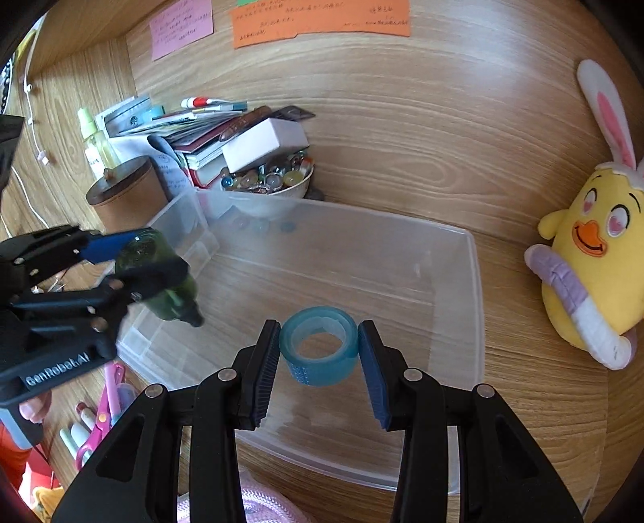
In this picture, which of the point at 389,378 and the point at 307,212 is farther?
the point at 307,212

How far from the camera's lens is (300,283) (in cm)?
22.7

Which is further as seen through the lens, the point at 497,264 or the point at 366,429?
the point at 497,264

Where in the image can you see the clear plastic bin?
(463,281)

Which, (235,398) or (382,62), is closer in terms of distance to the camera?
(235,398)

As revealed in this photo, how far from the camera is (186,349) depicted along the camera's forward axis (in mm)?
185

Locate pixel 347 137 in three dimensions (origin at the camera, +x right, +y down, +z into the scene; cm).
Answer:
(3.5, -14.8, 25.6)

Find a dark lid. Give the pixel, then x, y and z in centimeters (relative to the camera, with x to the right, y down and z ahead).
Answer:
(123,180), at (-19.3, -8.7, 18.1)

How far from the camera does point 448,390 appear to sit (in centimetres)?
6.9

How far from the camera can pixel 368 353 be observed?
9.2cm

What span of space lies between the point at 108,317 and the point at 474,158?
318mm

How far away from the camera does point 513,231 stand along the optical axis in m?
0.237

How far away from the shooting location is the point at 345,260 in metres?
0.219

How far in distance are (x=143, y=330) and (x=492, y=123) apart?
1.290 ft

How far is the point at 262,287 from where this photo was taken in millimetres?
226

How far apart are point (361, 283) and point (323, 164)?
162 millimetres

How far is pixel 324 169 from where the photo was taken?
296 mm

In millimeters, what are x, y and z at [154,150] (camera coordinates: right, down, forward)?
(-177, -127, 206)

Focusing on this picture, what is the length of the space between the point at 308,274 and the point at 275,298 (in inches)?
1.50
